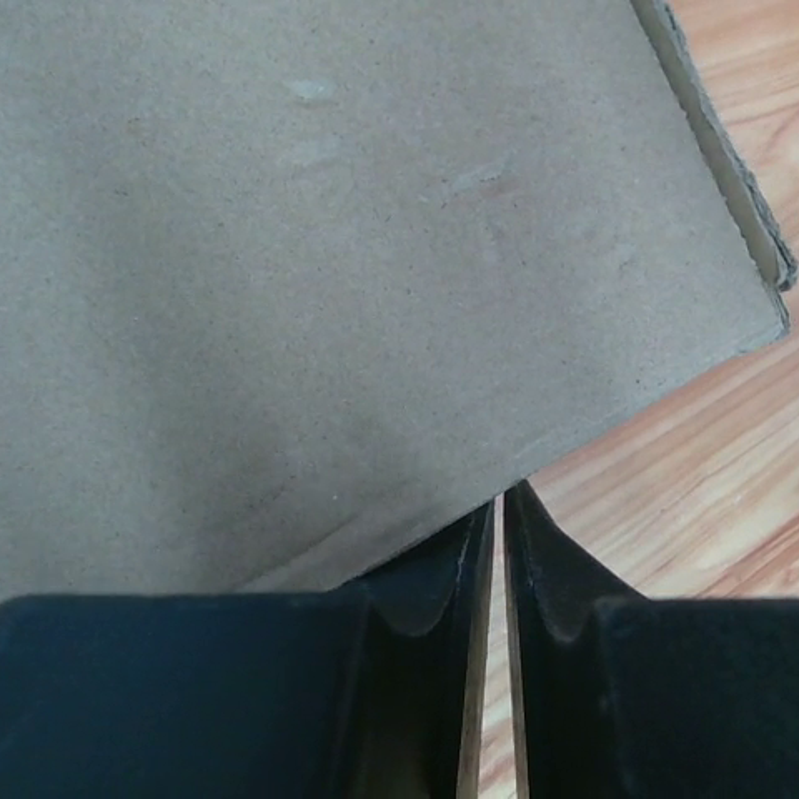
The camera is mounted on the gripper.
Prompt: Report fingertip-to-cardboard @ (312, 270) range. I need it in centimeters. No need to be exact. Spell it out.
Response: seven centimetres

